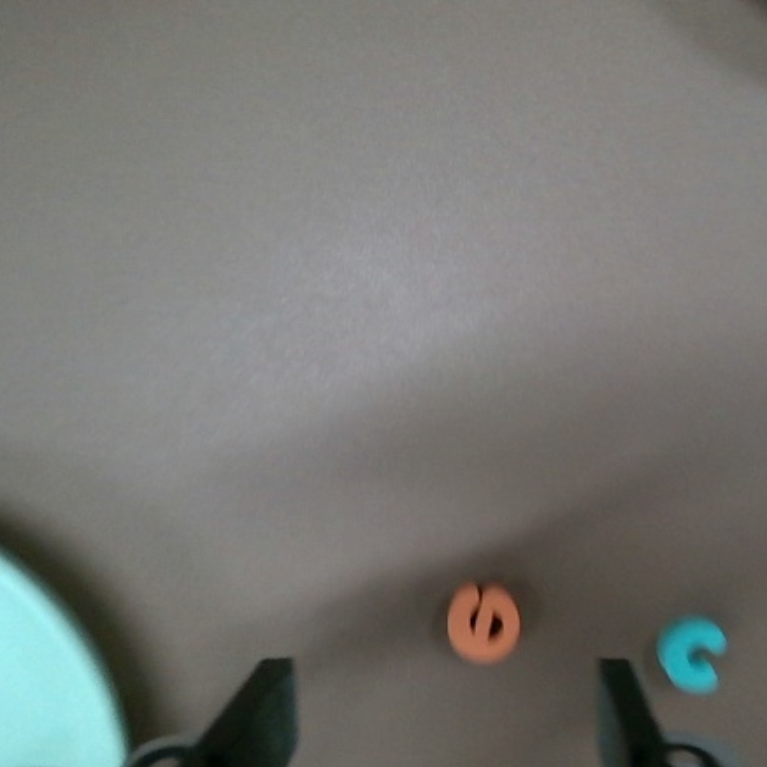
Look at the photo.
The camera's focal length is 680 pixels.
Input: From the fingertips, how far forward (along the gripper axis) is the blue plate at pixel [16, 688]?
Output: 6.0 centimetres from the fingertips.
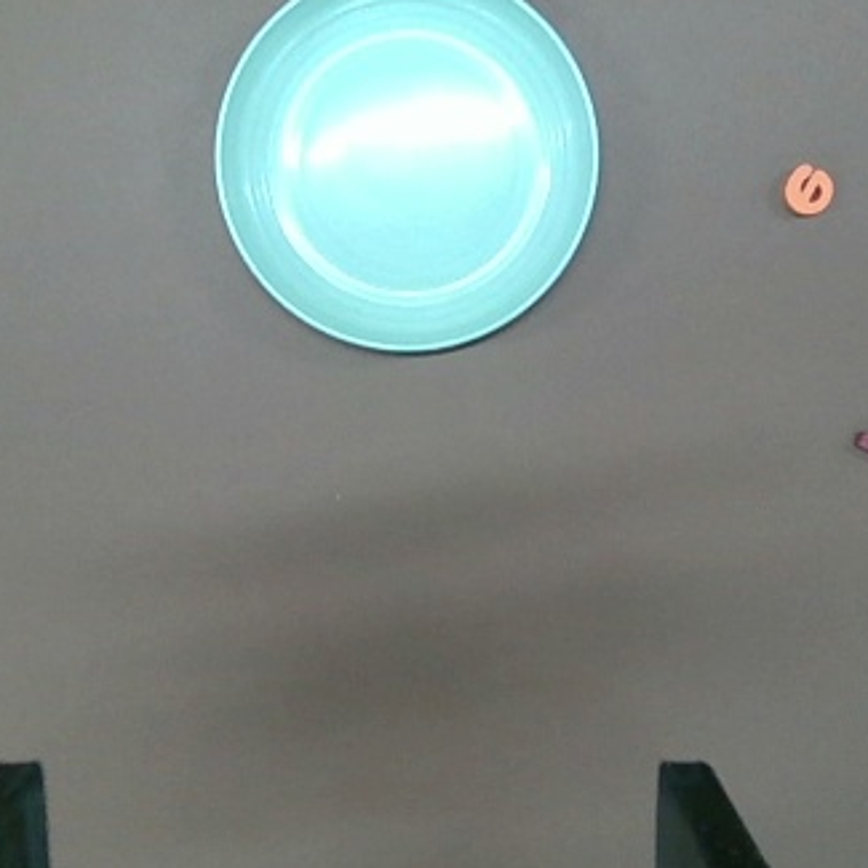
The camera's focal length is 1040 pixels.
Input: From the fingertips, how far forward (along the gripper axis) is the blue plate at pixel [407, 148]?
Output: 40.0 centimetres from the fingertips.
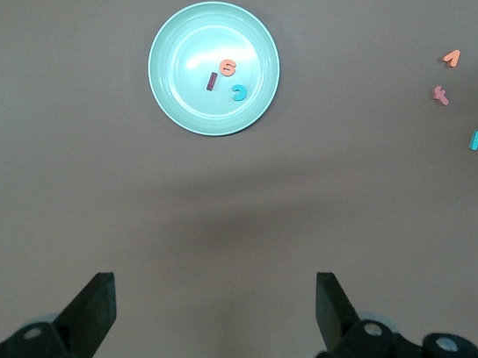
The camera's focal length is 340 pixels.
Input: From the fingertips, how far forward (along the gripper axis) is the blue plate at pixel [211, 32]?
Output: 37.4 centimetres from the fingertips.
